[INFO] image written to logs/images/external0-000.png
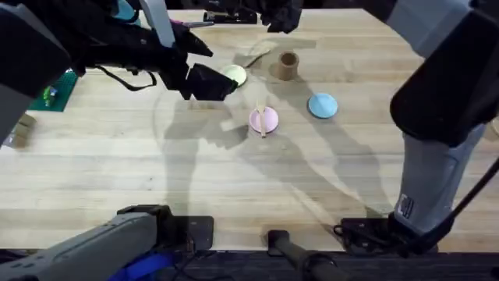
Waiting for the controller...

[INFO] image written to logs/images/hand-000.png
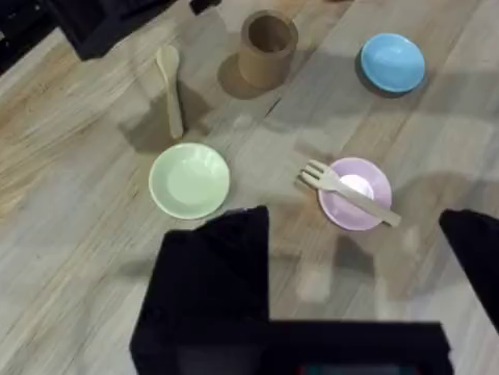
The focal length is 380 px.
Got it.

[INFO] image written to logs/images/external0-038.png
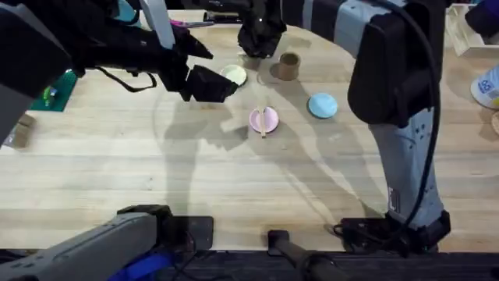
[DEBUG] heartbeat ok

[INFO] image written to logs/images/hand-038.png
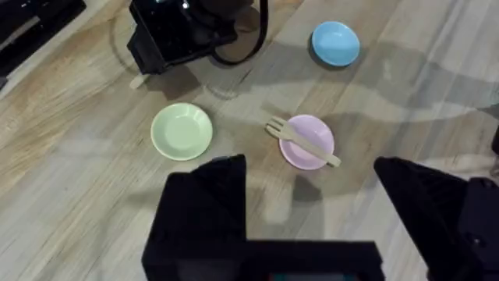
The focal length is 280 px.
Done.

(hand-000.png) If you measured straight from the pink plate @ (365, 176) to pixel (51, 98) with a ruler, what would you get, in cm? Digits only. 33.9
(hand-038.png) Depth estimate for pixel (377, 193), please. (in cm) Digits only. 40.3
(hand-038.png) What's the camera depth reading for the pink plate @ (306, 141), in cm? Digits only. 39.0
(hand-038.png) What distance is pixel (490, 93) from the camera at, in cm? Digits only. 48.3
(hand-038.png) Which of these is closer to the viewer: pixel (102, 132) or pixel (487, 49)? pixel (102, 132)
